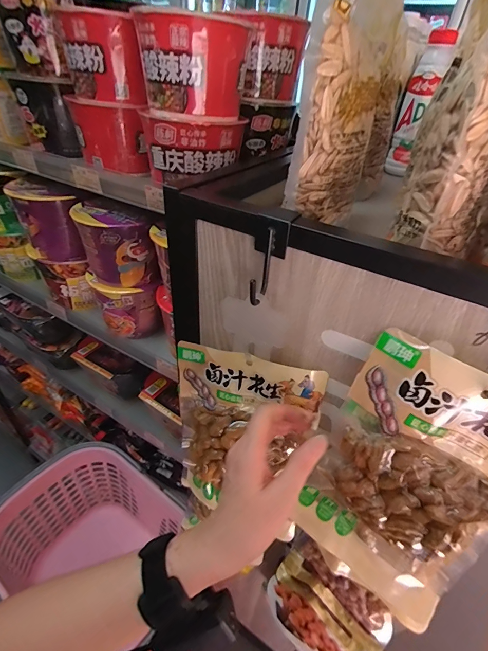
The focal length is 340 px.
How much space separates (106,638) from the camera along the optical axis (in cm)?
26.0

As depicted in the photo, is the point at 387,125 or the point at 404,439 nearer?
the point at 404,439

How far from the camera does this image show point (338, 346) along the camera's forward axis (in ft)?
1.01

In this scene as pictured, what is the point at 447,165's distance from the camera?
9.14 inches

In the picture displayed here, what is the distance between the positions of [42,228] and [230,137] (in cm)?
34.0

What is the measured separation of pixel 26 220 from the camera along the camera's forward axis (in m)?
0.54

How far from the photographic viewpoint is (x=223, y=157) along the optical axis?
1.354ft

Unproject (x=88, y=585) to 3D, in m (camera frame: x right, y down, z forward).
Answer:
(-0.127, 0.211, 0.274)

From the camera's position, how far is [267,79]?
0.45 metres

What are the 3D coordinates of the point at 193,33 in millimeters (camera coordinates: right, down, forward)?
(-50, -294, 339)

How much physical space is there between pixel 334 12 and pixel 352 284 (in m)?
0.18

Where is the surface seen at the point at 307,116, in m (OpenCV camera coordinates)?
(0.048, -0.158, 0.255)

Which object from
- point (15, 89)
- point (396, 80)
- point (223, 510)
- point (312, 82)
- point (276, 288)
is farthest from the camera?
point (15, 89)

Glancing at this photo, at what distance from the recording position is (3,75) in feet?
1.62

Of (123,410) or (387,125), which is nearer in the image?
(387,125)

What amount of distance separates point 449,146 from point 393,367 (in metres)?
0.16

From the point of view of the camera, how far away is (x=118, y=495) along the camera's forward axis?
0.88 metres

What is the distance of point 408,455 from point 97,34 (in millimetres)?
557

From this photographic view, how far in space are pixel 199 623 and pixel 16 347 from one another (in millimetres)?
964

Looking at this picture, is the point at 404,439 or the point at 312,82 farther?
the point at 404,439

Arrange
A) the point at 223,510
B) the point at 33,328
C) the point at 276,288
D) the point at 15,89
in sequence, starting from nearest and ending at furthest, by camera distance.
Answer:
the point at 223,510, the point at 276,288, the point at 15,89, the point at 33,328

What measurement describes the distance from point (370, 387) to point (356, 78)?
24.4 cm

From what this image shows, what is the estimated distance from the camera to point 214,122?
38.4 centimetres
